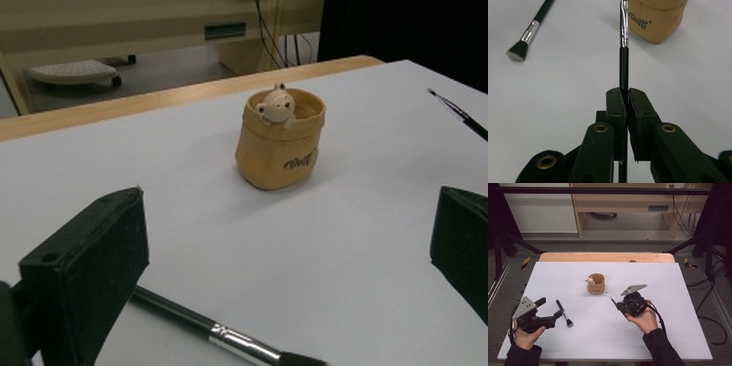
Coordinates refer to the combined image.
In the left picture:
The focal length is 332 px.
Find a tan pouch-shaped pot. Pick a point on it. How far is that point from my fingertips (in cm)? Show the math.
Where the fingertips would meet: pixel (283, 205), depth ≈ 11.4 cm
Tan pouch-shaped pot: pixel (281, 140), depth ≈ 29.5 cm
Ahead = object depth − fingertip depth = 29.5 − 11.4 = 18.1 cm
Right of the fingertips ≈ 1.4 cm
Down from the fingertips ≈ -4.5 cm
Distance = √(ahead² + right² + down²) = √(18.1² + 1.4² + (-4.5)²) = 18.7 cm
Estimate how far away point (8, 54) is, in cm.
118.0
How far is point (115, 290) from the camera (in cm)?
7.8
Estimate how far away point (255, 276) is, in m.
0.26
